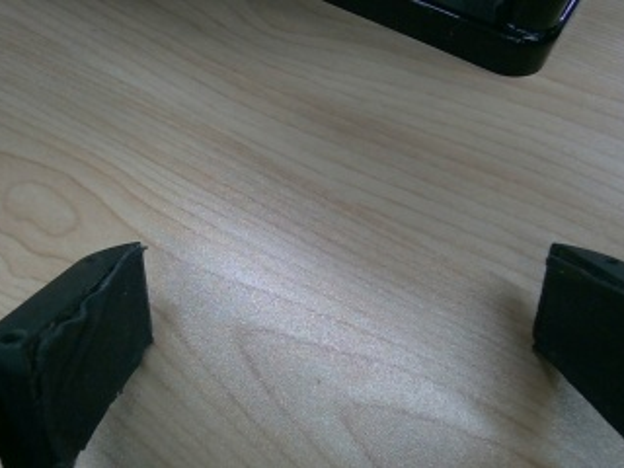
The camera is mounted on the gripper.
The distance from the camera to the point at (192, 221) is 11.1 cm.
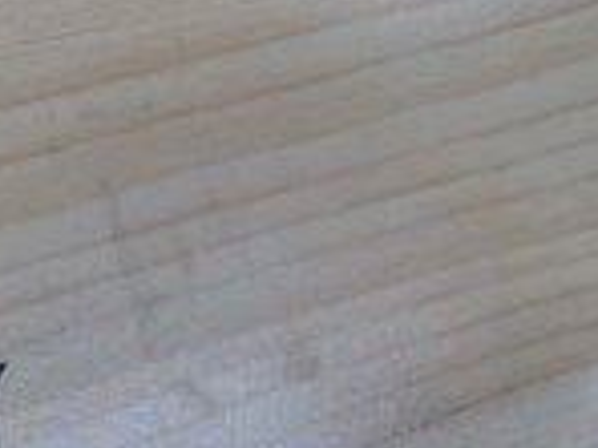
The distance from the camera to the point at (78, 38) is 15.7 cm.
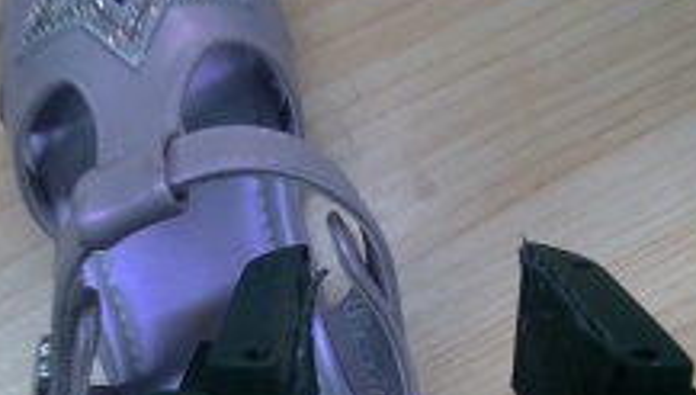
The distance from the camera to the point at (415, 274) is 17.5 cm.
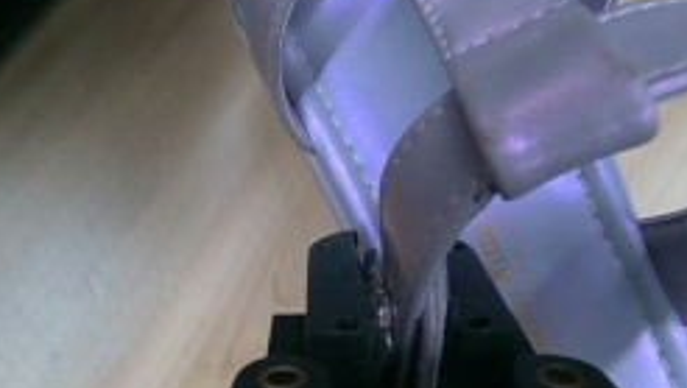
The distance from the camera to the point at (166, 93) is 20.9 cm.
